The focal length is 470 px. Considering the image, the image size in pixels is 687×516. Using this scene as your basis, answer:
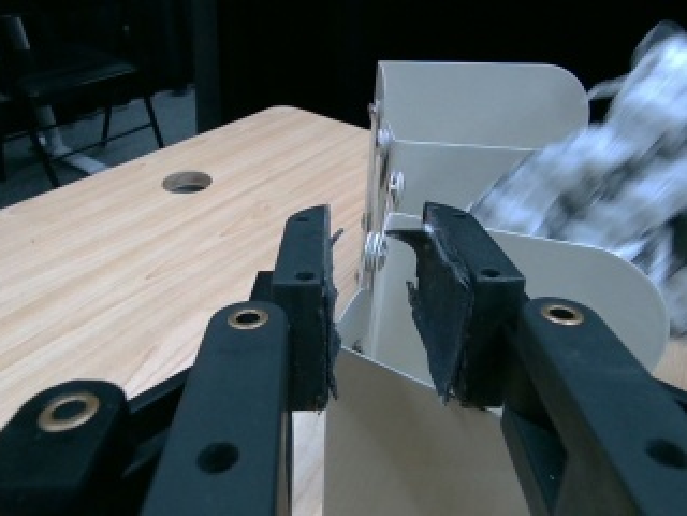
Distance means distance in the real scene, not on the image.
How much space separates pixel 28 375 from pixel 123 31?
162.3 centimetres

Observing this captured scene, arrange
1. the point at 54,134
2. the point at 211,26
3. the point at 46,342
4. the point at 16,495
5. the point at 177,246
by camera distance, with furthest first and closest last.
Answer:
the point at 54,134, the point at 211,26, the point at 177,246, the point at 46,342, the point at 16,495

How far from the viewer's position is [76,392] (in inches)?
2.43

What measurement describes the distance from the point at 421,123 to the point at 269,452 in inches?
10.13

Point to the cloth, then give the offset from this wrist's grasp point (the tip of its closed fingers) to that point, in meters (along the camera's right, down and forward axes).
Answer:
(664,162), offset (0.093, -0.033, 0.037)

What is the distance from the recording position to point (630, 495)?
0.045m

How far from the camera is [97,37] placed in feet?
5.543

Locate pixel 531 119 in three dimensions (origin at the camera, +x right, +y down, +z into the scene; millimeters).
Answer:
(110, -81, 272)

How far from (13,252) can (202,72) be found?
126.5cm

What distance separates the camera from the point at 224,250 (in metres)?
0.392

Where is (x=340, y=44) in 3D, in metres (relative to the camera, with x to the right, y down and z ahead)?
(-0.008, -0.576, 1.253)

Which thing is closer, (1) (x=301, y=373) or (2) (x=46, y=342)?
(1) (x=301, y=373)

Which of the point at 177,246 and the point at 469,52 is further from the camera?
the point at 469,52

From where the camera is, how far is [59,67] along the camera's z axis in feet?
4.881

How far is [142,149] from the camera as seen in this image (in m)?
1.944

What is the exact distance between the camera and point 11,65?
4.811 ft

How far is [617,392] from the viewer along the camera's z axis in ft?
0.188

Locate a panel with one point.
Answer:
(378,203)

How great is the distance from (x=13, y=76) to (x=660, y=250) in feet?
5.786
